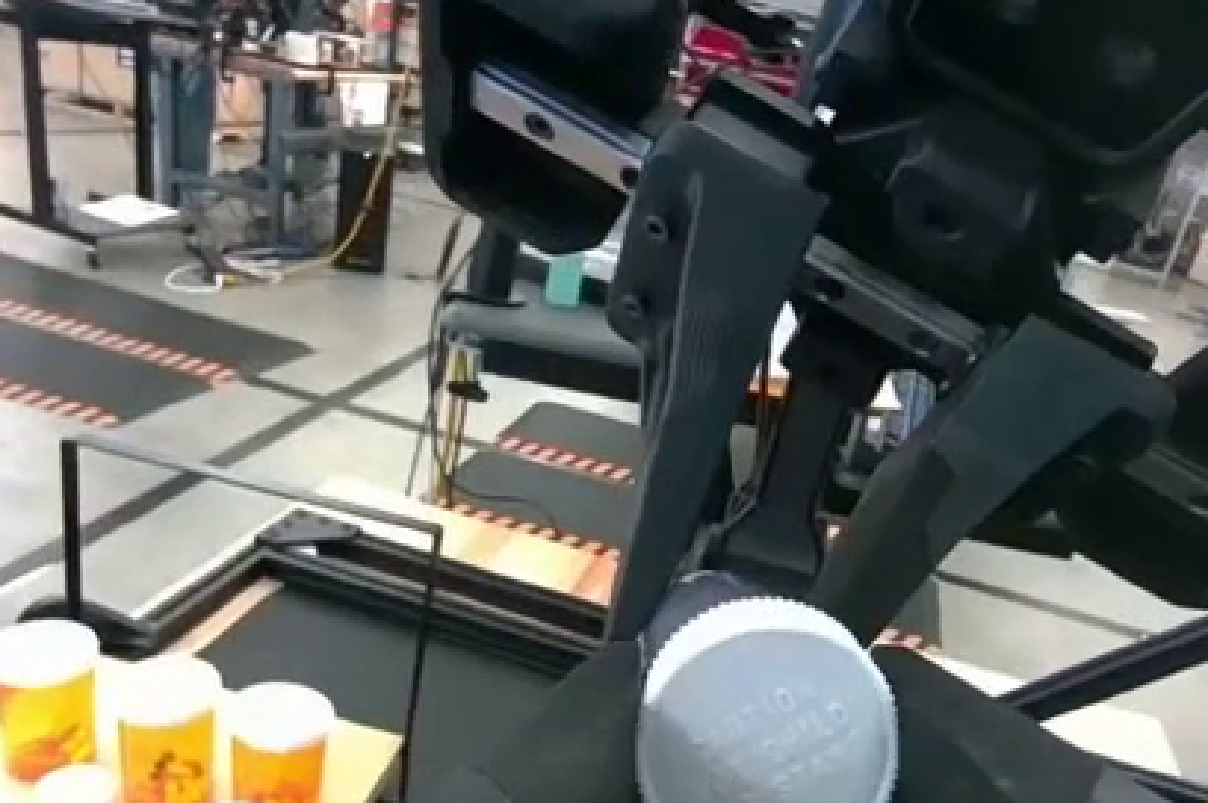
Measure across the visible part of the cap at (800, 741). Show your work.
Physical span ~ 2.4 cm
Edge pixels: (639, 741), (896, 741)
Apparent span = 896 - 639 = 257 px
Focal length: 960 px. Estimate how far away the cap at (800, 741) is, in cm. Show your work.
Depth = focal length * physical span / apparent span = 960 * 2.4 / 257 = 9.0 cm
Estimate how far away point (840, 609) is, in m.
0.146
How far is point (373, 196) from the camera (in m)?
4.116
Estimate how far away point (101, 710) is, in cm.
46.9
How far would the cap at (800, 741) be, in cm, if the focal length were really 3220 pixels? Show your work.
Depth = focal length * physical span / apparent span = 3220 * 2.4 / 257 = 30.1 cm
